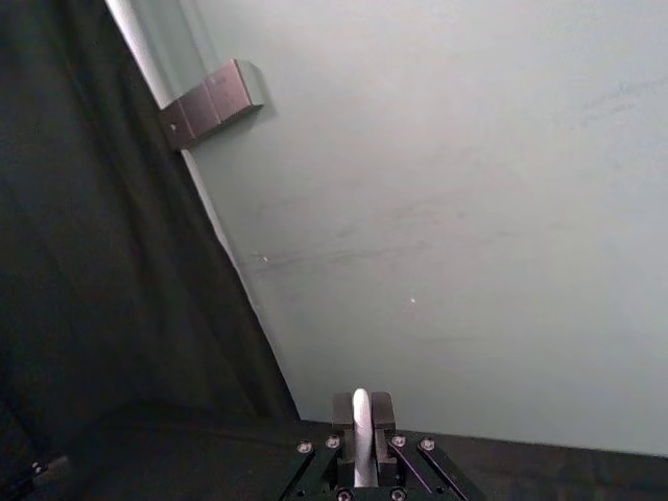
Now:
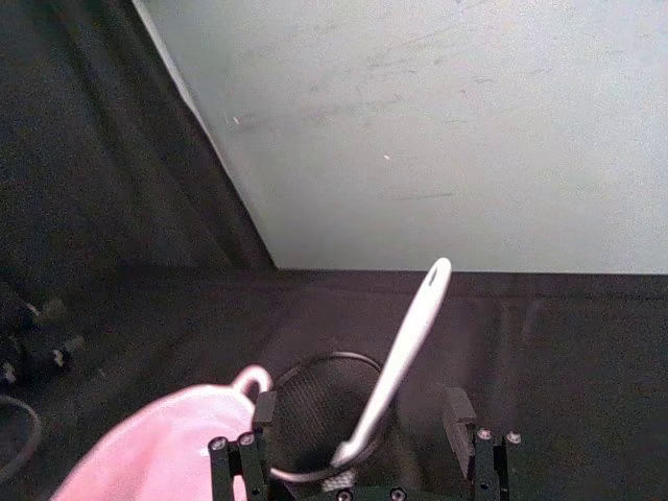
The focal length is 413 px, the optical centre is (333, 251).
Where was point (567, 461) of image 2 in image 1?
out of view
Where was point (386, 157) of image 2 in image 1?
[412, 299]
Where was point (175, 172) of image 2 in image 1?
[202, 306]
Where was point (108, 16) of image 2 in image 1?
[161, 168]
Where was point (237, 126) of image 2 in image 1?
[266, 265]
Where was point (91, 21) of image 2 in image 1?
[146, 172]
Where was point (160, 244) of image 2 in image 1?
[177, 379]
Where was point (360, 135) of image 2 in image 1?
[386, 277]
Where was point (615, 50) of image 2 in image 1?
[632, 211]
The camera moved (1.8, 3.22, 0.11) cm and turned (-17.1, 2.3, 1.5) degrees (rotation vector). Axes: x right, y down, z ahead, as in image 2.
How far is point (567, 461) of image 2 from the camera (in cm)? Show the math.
In image 1: out of view, so can't triangulate
Estimated depth ≈ 27.4 cm
